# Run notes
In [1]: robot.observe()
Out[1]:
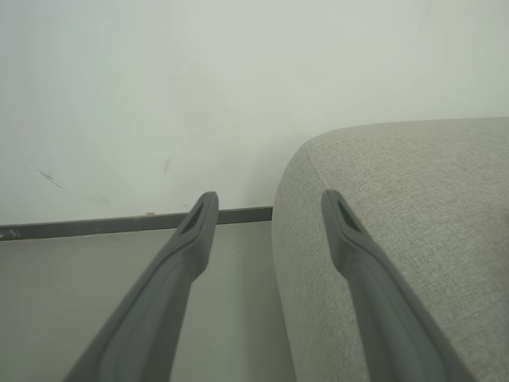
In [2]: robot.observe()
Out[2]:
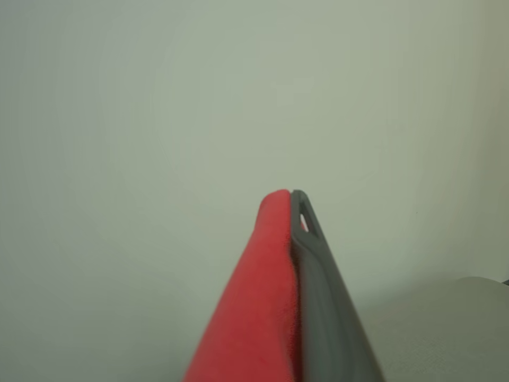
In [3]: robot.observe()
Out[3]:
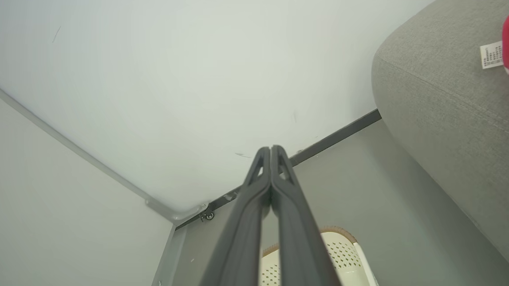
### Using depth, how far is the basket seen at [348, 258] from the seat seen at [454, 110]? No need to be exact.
roughly 36cm

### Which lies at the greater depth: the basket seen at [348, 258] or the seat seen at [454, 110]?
the basket

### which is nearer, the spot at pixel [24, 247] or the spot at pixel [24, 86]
the spot at pixel [24, 247]

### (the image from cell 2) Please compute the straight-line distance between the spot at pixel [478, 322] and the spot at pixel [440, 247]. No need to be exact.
roughly 41cm

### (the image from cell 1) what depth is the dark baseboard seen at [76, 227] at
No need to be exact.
roughly 70cm

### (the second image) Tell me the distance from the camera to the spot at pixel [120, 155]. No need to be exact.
roughly 59cm

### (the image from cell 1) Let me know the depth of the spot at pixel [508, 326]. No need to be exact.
roughly 14cm

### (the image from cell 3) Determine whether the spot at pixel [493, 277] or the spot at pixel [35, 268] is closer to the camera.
the spot at pixel [493, 277]

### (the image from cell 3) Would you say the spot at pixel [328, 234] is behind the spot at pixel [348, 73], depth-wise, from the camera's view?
no

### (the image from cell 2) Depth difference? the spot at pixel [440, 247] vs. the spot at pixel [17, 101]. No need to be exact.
roughly 37cm

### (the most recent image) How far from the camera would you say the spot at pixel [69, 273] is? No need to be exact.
roughly 66cm

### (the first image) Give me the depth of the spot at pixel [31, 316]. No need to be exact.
roughly 52cm

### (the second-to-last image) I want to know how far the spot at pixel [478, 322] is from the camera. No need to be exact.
roughly 54cm

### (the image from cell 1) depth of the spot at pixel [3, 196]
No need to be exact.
roughly 64cm

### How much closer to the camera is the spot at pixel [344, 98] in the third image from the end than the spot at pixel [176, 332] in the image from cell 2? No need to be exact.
12cm

